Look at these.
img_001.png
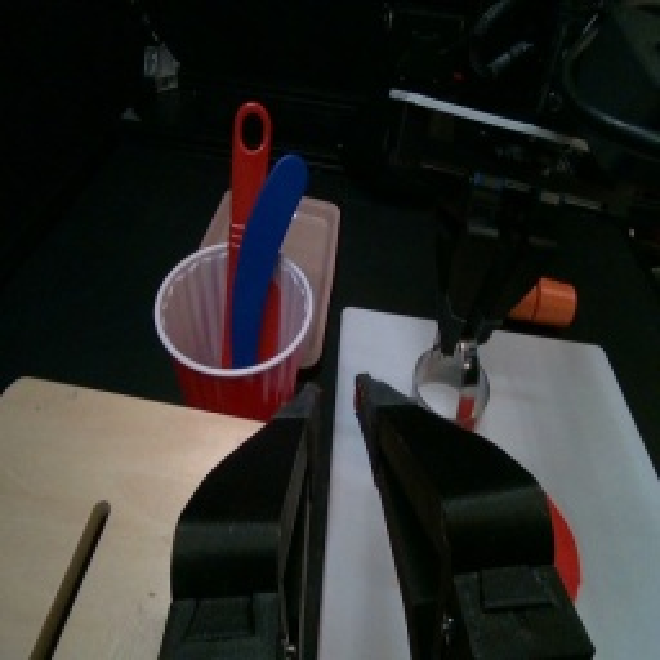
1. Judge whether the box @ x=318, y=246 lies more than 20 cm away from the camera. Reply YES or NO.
YES
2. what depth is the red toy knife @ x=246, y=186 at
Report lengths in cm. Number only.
27.7
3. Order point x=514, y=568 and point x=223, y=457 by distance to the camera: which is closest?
point x=514, y=568
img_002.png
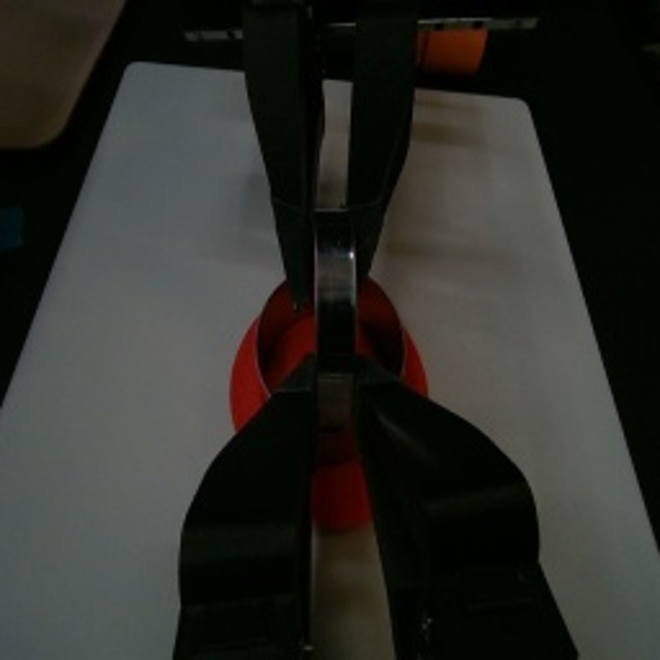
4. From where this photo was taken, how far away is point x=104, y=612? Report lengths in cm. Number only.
11.6
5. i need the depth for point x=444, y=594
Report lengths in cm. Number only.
6.9
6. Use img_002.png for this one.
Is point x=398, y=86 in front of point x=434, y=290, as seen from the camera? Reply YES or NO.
YES
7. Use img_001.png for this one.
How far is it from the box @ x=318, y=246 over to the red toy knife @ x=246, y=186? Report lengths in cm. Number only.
18.9
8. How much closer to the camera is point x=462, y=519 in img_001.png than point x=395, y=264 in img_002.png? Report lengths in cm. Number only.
9.3
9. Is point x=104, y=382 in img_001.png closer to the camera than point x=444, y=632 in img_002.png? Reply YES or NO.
NO
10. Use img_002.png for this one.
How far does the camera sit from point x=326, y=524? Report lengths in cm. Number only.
12.2
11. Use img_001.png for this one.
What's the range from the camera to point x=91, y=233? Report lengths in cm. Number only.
44.6
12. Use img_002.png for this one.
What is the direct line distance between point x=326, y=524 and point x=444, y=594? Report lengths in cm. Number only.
5.8
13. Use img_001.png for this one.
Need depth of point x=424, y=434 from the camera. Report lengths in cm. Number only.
9.7
